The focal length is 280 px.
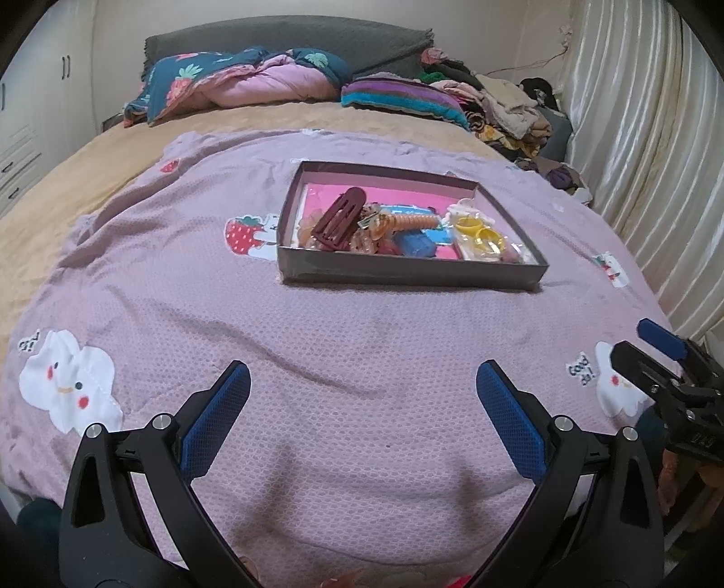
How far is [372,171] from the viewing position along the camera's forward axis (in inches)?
16.17

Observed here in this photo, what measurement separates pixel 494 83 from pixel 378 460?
2252 mm

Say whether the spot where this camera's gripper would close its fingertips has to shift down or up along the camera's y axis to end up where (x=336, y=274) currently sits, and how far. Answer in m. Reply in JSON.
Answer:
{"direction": "up", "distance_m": 0.047}

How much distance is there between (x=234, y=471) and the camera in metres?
0.134

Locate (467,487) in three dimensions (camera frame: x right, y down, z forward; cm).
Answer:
(7.2, 13.5, 14.3)

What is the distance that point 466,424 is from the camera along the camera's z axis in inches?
7.03

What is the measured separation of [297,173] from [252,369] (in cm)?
27.9

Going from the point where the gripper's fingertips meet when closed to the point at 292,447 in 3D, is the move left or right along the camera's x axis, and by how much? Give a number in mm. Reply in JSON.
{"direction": "left", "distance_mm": 44}

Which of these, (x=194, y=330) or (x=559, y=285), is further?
(x=559, y=285)

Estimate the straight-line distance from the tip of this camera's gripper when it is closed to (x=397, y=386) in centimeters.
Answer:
7.9

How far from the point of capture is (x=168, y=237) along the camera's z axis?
0.276m

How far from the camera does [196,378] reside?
0.171 meters

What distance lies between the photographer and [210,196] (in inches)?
13.08

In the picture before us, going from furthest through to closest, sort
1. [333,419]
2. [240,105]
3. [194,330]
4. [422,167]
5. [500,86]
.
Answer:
[500,86]
[240,105]
[422,167]
[194,330]
[333,419]

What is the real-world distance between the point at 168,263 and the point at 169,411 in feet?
0.551

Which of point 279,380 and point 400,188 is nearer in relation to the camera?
point 279,380

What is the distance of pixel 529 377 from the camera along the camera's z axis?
0.692ft

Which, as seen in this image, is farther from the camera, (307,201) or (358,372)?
(307,201)

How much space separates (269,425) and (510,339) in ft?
0.729

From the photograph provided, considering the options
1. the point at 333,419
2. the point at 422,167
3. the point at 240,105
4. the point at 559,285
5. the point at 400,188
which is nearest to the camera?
the point at 333,419

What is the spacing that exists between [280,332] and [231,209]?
202mm

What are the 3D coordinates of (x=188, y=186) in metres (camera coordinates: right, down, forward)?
(-0.252, -0.148, 0.328)

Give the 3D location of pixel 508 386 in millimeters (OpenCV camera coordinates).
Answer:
(54, 36, 87)

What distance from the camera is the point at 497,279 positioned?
0.913ft

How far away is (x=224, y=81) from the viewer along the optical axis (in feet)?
2.713

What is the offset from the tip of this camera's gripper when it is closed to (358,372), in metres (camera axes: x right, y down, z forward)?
(-0.002, 0.027, 0.068)

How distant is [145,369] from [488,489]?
0.892 ft
